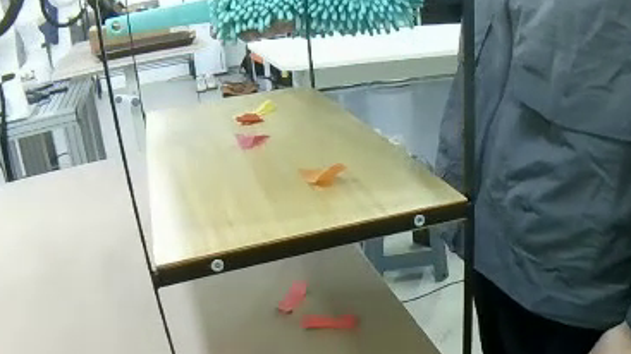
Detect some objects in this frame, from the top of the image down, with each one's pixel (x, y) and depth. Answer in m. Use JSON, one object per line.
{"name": "white table", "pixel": [420, 50], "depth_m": 1.882}
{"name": "white table", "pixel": [79, 61], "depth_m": 2.336}
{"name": "orange paper scrap", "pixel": [322, 177], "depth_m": 0.440}
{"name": "red paper scrap", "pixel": [296, 294], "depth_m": 0.615}
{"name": "red paper scrap", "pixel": [313, 322], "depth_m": 0.572}

